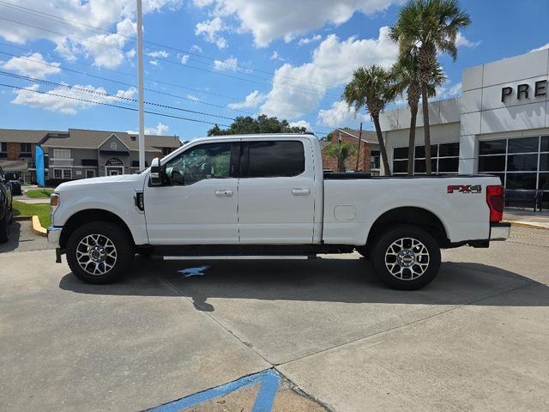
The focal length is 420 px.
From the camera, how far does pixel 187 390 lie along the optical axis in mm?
3098

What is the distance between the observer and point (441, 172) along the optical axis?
22750 mm

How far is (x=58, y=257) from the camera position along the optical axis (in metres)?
5.80

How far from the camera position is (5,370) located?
11.1 ft

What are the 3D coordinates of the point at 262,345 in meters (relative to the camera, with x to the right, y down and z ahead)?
(-0.11, 1.27, 3.86)

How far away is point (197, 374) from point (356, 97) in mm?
20857

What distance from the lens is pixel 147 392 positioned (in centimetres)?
307

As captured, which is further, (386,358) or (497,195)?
(497,195)

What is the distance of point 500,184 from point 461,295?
1503mm

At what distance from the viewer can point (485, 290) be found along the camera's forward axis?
569 centimetres

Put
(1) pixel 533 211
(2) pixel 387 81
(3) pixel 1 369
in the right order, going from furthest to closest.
(2) pixel 387 81 > (1) pixel 533 211 > (3) pixel 1 369

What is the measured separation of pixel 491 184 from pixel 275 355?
364cm

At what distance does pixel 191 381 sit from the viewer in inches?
127

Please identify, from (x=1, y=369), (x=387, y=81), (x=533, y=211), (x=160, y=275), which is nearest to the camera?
(x=1, y=369)

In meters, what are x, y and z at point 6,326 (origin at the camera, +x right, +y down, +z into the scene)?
(-2.72, 1.22, 4.31)

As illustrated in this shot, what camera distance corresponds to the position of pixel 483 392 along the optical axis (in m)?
3.06

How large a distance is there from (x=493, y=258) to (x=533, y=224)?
21.2ft

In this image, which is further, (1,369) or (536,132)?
(536,132)

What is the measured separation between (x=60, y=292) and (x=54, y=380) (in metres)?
2.56

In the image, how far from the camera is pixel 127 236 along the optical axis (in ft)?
19.1

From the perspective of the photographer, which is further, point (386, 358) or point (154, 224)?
point (154, 224)

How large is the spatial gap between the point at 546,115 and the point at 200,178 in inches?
654

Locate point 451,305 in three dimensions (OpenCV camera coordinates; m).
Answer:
(2.11, 1.18, 5.04)
